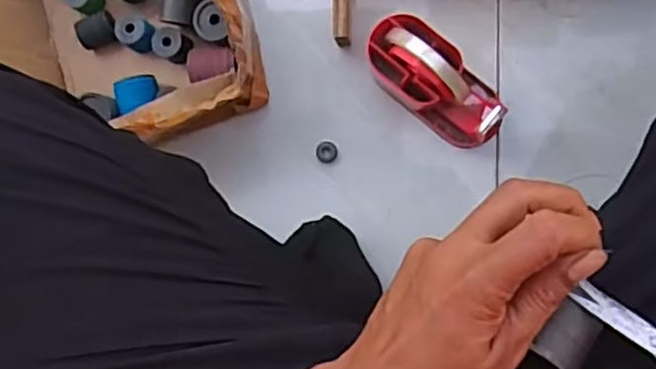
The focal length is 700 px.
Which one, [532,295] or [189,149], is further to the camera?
[189,149]

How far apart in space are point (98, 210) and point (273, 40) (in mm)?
375

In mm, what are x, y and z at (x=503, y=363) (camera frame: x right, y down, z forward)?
(88, 89, 353)

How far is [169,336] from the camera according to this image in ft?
1.443

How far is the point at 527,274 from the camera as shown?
330 mm

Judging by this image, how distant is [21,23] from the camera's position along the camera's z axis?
2.439 feet

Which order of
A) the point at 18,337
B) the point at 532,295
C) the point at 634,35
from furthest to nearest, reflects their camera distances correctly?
the point at 634,35 → the point at 18,337 → the point at 532,295

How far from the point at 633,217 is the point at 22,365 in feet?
1.233

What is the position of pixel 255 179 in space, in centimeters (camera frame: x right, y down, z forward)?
(-7.6, -0.6, 72.2)

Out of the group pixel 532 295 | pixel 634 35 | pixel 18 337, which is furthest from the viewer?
pixel 634 35

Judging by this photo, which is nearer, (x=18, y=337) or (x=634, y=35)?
(x=18, y=337)

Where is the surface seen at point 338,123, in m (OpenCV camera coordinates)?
(0.011, -0.065, 0.739)

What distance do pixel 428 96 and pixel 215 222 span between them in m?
0.286

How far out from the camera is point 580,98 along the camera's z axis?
720mm

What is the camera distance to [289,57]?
749mm

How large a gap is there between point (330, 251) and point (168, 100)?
8.62 inches

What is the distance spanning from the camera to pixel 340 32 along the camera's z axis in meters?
0.696

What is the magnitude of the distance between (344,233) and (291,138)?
11.4 cm

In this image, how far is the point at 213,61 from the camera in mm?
713

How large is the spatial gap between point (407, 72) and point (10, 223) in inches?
14.93

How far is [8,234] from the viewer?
0.415 meters

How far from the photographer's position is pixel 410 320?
1.172ft
